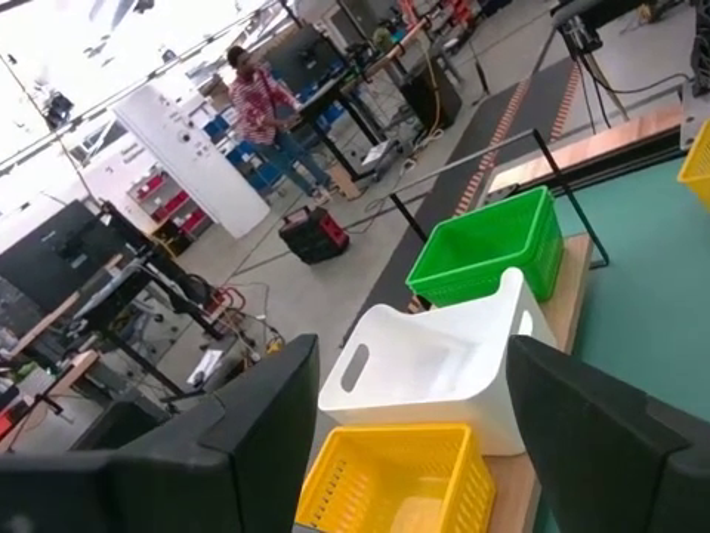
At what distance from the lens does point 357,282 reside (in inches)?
117.85

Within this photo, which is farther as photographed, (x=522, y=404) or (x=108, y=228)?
(x=108, y=228)

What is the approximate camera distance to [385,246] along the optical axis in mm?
3126

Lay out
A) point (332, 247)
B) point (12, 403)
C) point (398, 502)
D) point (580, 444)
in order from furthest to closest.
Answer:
point (332, 247)
point (12, 403)
point (398, 502)
point (580, 444)

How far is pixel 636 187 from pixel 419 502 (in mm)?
471

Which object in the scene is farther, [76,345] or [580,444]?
[76,345]

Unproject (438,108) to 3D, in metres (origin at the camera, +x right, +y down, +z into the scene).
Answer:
(0.729, -1.368, 4.148)

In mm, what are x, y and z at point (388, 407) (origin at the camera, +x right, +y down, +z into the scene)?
(28, 116, 390)

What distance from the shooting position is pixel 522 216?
0.552m

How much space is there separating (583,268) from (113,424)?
2560 mm

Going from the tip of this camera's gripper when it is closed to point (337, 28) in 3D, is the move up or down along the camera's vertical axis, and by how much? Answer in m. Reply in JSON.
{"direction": "up", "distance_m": 2.149}

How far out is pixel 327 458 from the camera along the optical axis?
43.0 centimetres

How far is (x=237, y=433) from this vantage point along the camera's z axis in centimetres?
6.3

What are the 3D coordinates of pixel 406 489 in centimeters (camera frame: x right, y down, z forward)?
(4.8, 20.9, 44.4)

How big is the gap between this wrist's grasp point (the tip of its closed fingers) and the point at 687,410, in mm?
360

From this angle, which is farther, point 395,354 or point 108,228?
point 108,228

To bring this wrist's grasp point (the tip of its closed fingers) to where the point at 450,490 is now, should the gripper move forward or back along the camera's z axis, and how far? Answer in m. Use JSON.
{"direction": "forward", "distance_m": 0.209}

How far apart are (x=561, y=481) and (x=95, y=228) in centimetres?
364.8

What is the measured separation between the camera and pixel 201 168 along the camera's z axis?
4.761m

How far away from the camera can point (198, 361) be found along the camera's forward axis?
3536 mm

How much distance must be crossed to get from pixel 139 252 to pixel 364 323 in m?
3.234

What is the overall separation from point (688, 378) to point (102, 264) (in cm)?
349.4

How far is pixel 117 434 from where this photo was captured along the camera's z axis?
2438 mm

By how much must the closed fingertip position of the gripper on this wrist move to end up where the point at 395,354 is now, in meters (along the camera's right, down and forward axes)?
(0.030, 0.073, 0.398)

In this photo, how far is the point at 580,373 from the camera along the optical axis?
81mm

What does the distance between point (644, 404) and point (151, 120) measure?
5066 mm

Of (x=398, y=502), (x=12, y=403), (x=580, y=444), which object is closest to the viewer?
(x=580, y=444)
